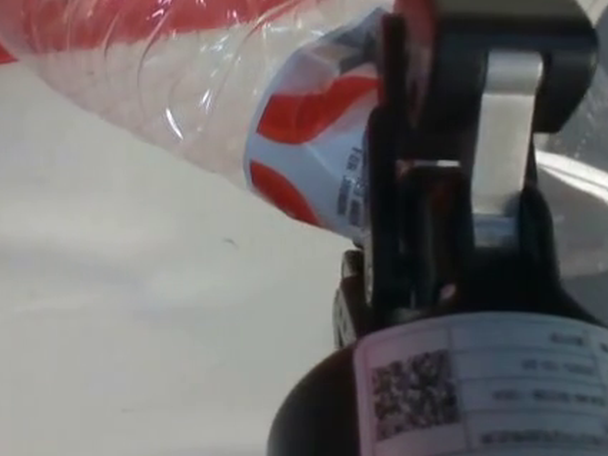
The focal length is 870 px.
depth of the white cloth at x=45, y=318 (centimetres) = 52.7
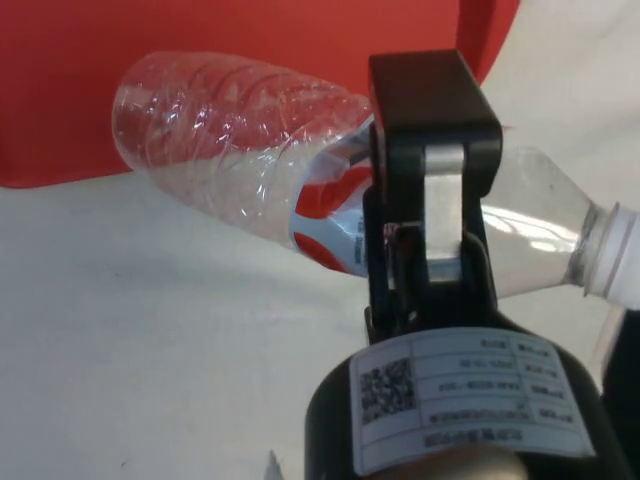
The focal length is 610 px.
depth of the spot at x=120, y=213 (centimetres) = 45.6
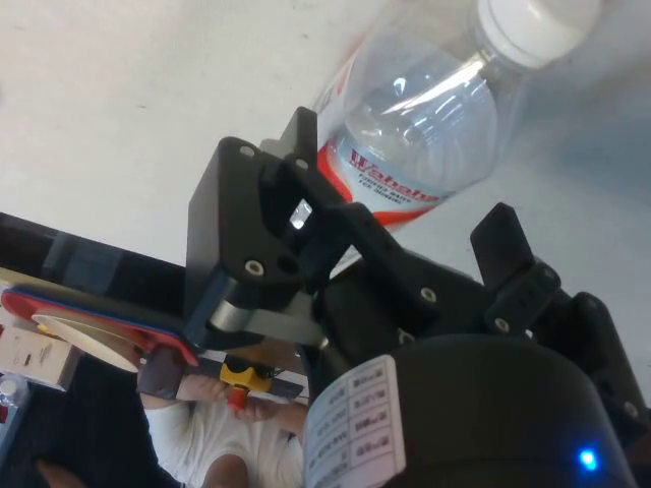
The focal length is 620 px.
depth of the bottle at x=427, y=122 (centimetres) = 21.9
